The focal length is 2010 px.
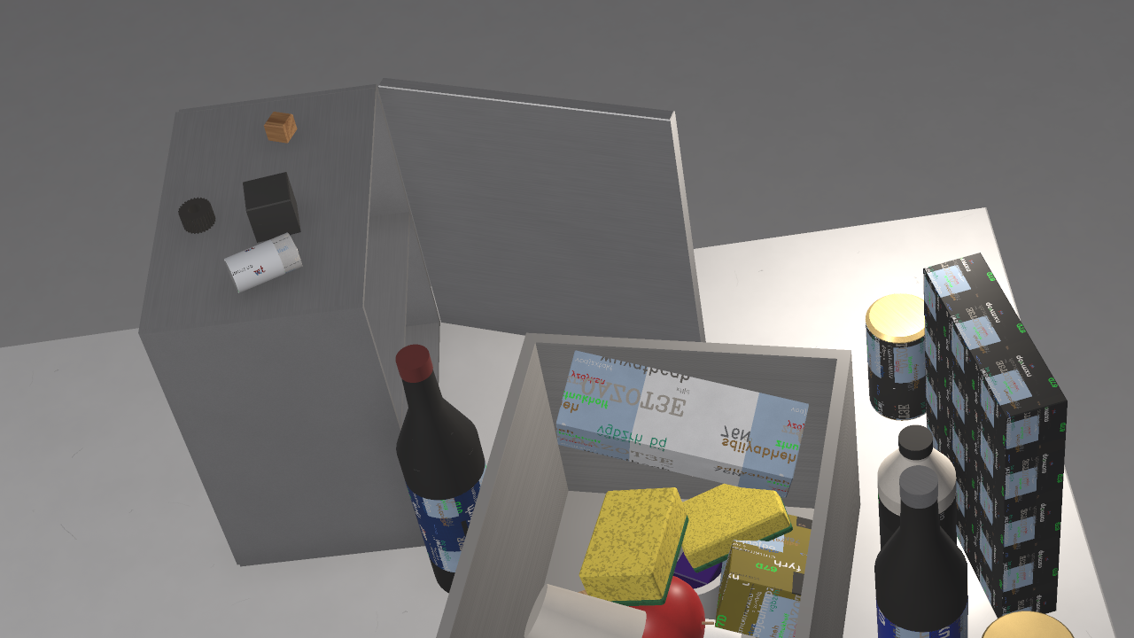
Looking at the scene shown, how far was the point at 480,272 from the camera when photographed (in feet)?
6.916

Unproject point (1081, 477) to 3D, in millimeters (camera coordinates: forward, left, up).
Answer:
(3033, -778, -239)

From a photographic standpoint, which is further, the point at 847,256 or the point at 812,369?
the point at 847,256

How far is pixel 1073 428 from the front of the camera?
10.173 ft

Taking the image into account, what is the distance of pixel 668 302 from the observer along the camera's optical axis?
2.043m

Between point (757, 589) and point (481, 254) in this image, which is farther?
point (481, 254)

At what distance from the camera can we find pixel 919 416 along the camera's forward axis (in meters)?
2.001

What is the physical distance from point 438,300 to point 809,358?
0.522 metres

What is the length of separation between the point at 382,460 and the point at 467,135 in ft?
1.085

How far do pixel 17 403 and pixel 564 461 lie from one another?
25.47 inches

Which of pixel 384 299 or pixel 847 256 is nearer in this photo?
pixel 384 299

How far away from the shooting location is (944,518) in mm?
1800

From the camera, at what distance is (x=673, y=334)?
2076 millimetres

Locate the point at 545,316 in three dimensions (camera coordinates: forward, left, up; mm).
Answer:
(2125, 23, 2)

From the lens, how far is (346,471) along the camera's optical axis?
1898mm

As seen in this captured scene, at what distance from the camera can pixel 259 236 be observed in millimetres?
1814

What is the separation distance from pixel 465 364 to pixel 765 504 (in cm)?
47.8
